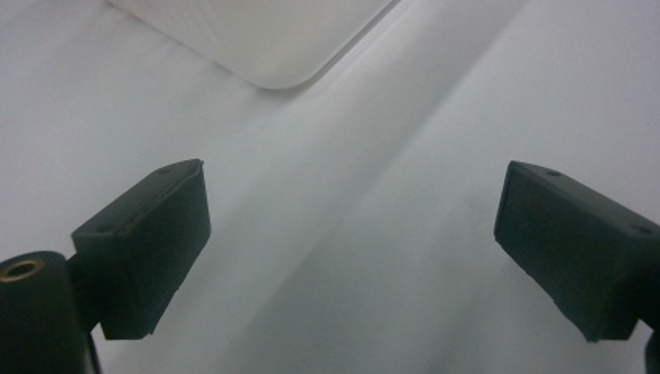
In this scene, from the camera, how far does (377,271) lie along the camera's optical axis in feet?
0.37

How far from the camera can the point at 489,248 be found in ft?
0.36

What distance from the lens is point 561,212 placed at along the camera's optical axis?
7.2 cm

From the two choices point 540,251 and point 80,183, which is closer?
point 540,251

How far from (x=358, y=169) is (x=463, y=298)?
5.9cm

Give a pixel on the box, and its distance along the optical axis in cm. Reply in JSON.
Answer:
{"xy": [265, 39], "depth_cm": 13.2}

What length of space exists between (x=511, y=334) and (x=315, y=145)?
0.10 m

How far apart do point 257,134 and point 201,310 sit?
7.7 centimetres

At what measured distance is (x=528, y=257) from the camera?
3.24 inches

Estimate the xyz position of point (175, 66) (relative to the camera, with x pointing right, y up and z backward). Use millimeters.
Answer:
(-89, 69, -193)

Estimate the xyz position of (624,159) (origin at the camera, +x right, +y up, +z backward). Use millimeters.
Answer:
(101, 9, -115)

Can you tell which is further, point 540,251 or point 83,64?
point 83,64

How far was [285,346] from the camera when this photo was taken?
107 mm

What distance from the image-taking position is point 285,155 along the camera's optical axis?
0.476ft

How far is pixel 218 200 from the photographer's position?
14.0 cm

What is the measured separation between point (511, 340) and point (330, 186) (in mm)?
77

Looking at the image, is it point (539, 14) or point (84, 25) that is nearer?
point (539, 14)

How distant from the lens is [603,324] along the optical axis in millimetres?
65
